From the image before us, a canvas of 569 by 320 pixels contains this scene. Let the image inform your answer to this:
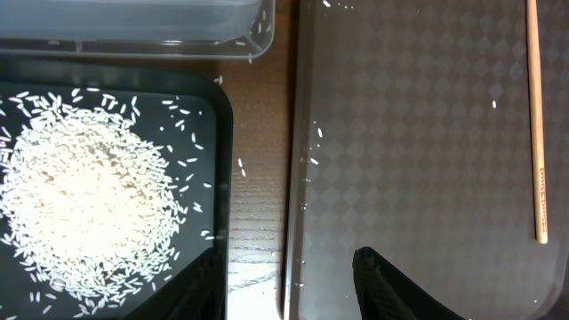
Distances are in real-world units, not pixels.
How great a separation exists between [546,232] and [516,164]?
0.259 ft

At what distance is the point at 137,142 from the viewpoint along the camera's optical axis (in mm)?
190

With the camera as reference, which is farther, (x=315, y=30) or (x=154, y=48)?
(x=315, y=30)

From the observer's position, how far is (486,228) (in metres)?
0.259

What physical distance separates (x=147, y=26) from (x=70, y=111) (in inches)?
2.84

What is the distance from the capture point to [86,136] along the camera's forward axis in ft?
0.600

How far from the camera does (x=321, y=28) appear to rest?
0.677 feet

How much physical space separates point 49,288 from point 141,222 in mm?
72

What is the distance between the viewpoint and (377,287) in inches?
2.87

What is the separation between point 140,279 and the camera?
201 millimetres

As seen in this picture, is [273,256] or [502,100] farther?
[502,100]

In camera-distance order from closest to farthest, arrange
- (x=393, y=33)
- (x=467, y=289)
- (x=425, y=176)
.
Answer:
(x=393, y=33), (x=425, y=176), (x=467, y=289)

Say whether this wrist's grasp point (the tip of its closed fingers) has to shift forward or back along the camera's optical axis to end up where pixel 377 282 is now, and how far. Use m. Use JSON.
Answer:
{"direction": "back", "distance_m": 0.023}

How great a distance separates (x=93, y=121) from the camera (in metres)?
0.183

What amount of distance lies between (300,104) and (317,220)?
0.090 meters

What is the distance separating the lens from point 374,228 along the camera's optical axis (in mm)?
235

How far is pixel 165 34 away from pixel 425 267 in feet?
0.894

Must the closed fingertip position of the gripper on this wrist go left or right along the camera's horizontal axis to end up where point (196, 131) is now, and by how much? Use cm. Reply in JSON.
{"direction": "left", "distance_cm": 6.1}

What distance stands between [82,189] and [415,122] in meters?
0.246

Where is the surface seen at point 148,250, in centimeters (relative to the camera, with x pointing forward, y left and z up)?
(20.0, 9.6, -6.2)

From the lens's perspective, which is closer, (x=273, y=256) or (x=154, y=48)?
(x=154, y=48)

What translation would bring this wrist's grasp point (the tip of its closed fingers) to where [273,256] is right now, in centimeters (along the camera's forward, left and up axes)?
(12.8, 0.9, -4.0)

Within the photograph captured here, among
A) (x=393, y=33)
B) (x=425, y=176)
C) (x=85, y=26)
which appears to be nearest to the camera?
(x=85, y=26)

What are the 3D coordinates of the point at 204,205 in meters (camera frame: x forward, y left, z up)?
(0.204, 0.058, -0.032)

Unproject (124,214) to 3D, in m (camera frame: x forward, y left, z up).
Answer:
(0.193, 0.110, -0.036)

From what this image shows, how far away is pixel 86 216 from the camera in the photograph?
18.8 centimetres

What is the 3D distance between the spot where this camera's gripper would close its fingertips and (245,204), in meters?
0.122
